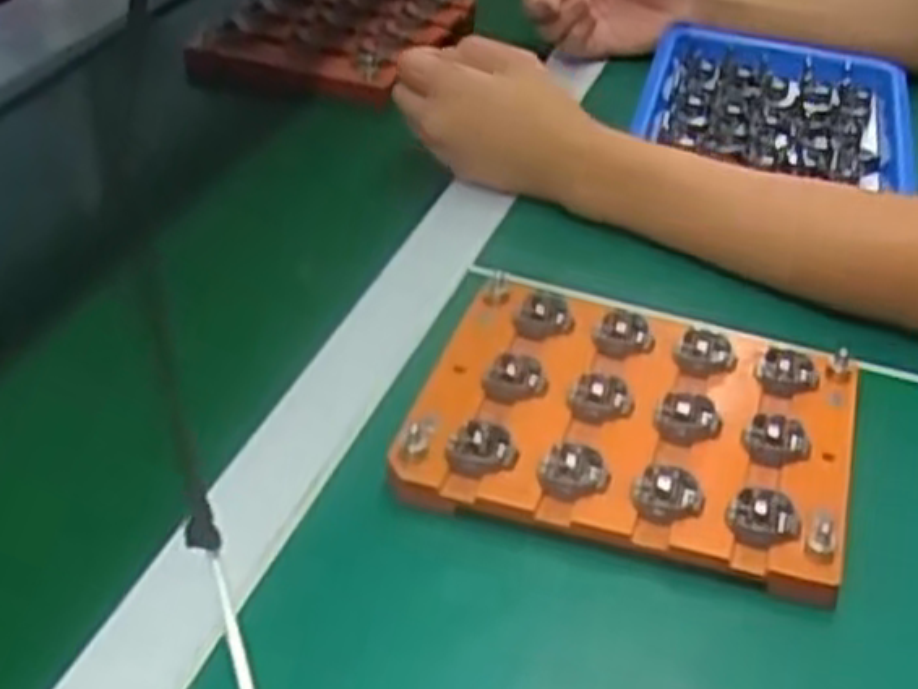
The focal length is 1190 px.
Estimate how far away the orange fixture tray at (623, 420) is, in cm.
53.7
